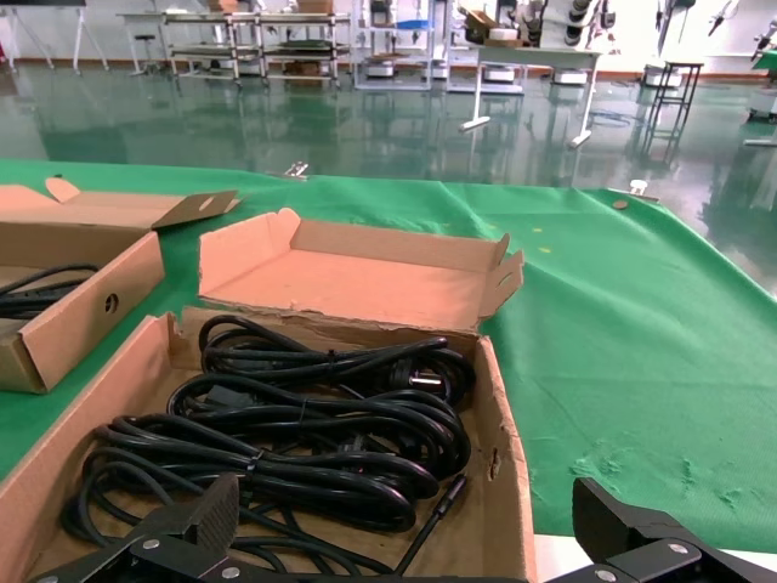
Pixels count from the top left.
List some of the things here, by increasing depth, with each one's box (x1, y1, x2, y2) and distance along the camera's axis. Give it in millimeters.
black coiled cable: [95, 414, 438, 532], 248 mm
black coiled cable: [61, 446, 466, 576], 261 mm
black coiled cable: [168, 373, 471, 480], 273 mm
black coiled cable: [199, 315, 475, 406], 355 mm
black coiled cable: [0, 264, 98, 319], 387 mm
open cardboard box: [0, 209, 535, 583], 442 mm
open cardboard box: [0, 179, 237, 394], 460 mm
white folding table: [459, 46, 601, 148], 2615 mm
open cardboard box: [465, 9, 499, 38], 2803 mm
black stool: [651, 60, 703, 124], 3463 mm
metal shelf cart: [256, 13, 351, 87], 4345 mm
metal shelf cart: [351, 0, 435, 90], 4440 mm
metal shelf cart: [163, 13, 261, 86], 4656 mm
black stool: [131, 34, 158, 77], 4995 mm

